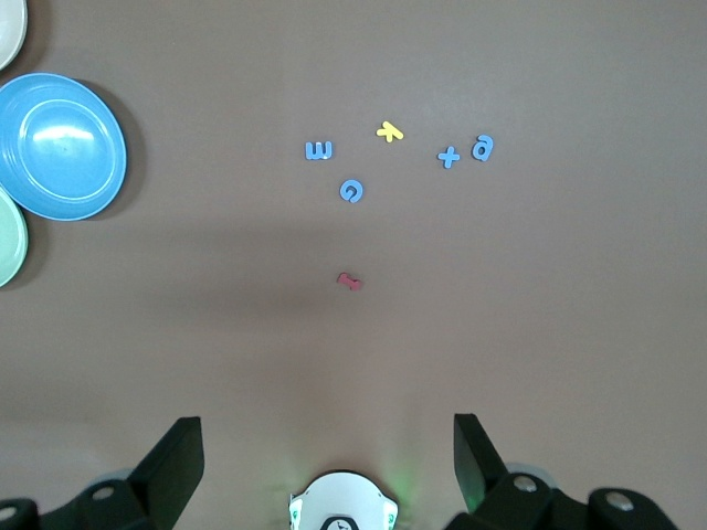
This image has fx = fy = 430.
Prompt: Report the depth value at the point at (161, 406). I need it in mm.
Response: approximately 715 mm

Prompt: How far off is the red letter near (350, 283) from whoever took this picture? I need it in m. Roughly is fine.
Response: approximately 0.65 m

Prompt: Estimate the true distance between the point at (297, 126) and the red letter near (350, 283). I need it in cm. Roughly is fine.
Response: approximately 24 cm

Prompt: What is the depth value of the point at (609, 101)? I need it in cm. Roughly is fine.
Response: approximately 58 cm

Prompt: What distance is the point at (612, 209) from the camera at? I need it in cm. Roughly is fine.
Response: approximately 62 cm

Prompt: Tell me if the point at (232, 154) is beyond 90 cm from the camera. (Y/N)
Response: N

